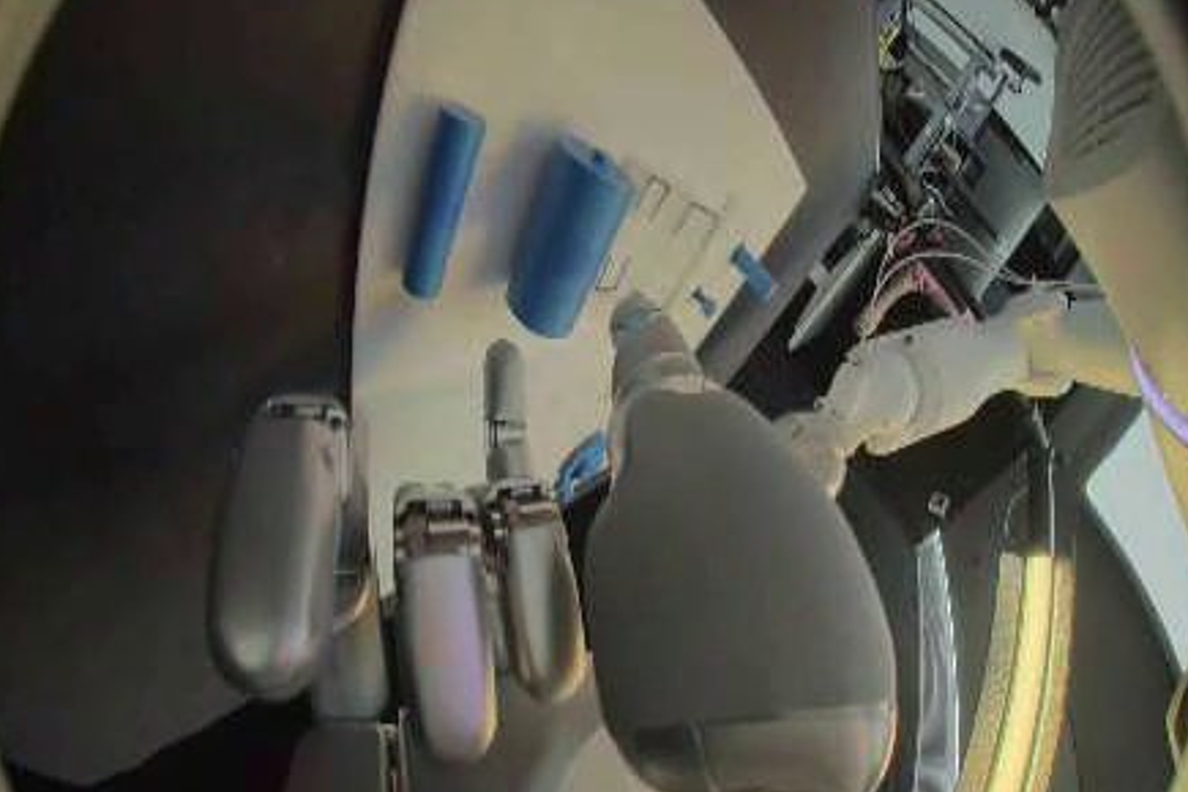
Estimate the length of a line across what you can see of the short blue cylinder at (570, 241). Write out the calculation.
Actual size: about 3.0 cm
Opposite edges: (528, 222), (605, 257)
Size in the image = sqrt((605 - 528)^2 + (257 - 222)^2) = 85 px
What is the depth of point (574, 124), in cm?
11.8
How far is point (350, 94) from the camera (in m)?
0.07
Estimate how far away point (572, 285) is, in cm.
13.2
